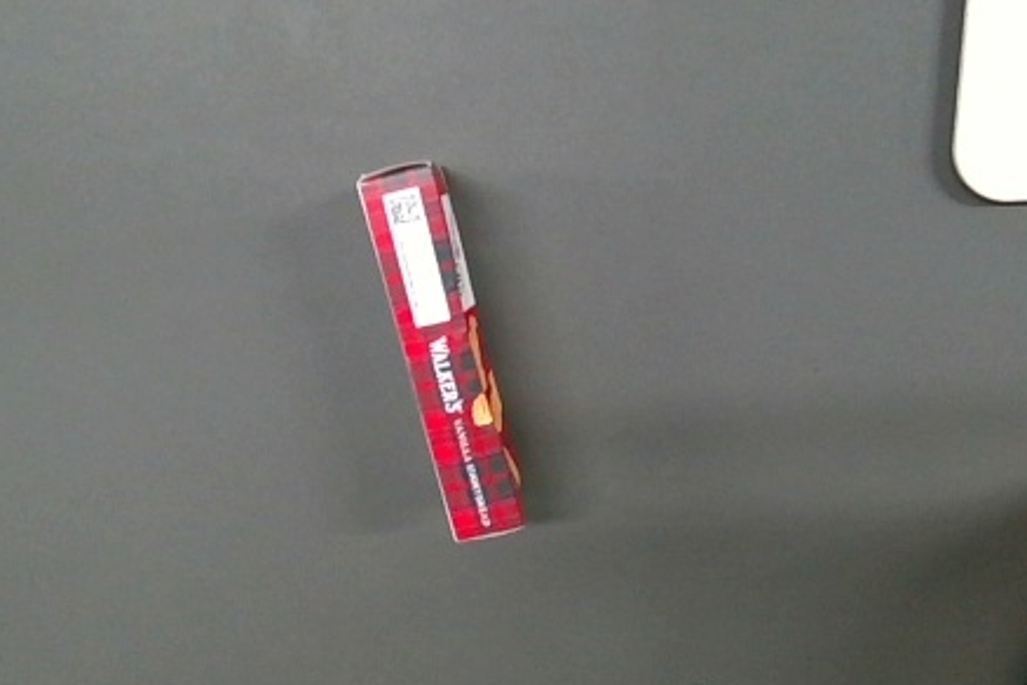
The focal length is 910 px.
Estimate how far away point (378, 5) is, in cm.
55.2
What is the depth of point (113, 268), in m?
0.601
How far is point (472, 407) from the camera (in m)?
0.512
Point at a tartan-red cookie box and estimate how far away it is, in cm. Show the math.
Location: (409, 205)
Edges: (397, 168), (491, 536)
Size in pixels = √((491 - 397)² + (536 - 168)²) = 380 px
Physical size ≈ 21.4 cm
Distance = focal length × physical size / size in pixels = 910 × 21.4 / 380 = 51.2 cm
